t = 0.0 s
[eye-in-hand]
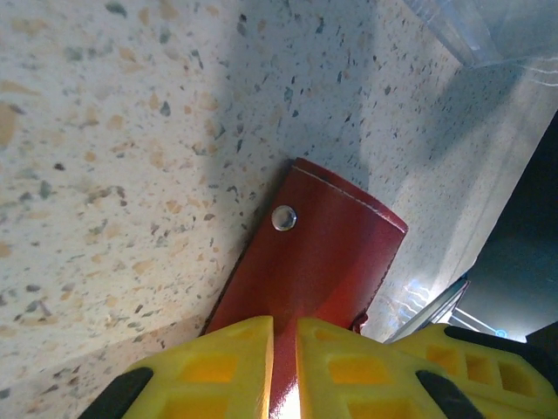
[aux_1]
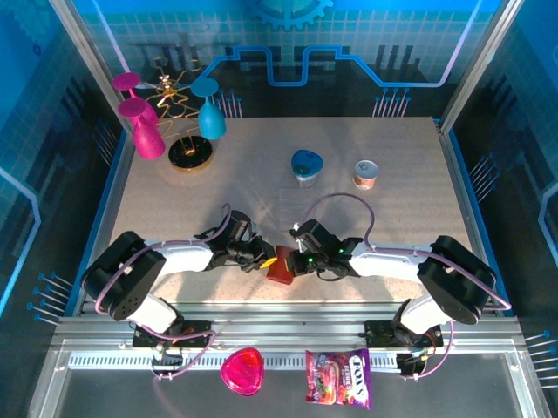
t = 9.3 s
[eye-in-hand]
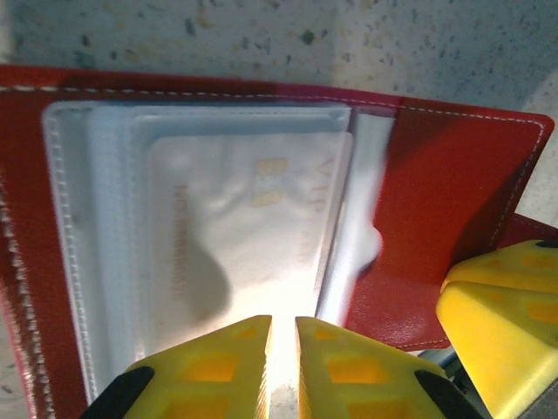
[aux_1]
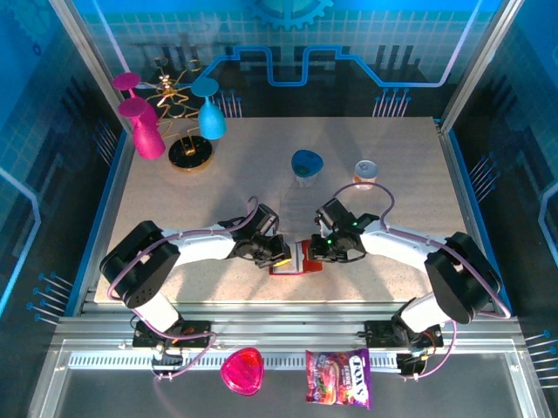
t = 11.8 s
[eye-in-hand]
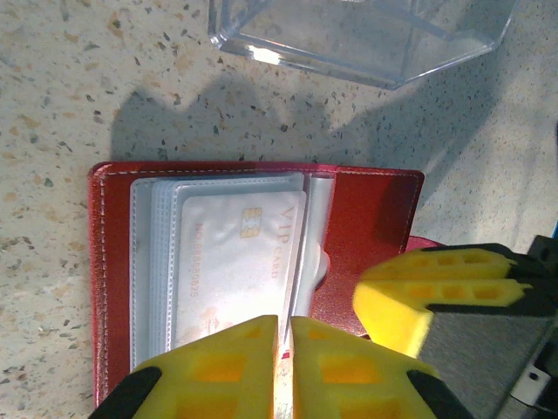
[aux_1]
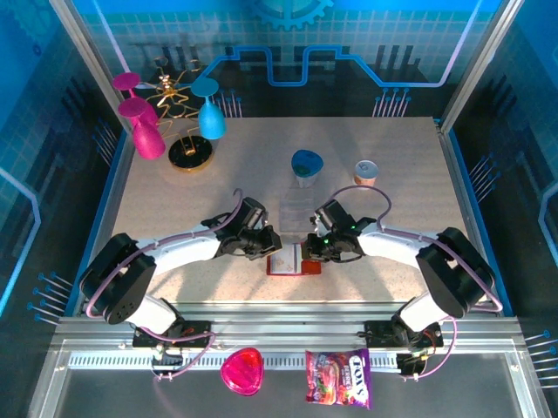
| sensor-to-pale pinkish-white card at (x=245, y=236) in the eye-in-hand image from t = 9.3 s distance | 8.3 cm |
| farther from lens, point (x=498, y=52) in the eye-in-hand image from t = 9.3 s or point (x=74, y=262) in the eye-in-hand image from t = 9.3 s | Point (x=498, y=52) in the eye-in-hand image from t = 9.3 s |
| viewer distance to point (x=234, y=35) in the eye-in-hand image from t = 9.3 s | 7.3 cm |
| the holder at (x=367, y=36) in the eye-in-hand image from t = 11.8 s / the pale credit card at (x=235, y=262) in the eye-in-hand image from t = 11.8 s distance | 11.4 cm |
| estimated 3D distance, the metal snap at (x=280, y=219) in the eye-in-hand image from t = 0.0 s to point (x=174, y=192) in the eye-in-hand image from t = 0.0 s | 3.0 cm |
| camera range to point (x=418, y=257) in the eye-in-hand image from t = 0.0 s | 25.9 cm |
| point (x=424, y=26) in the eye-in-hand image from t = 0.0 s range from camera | 11.7 cm |
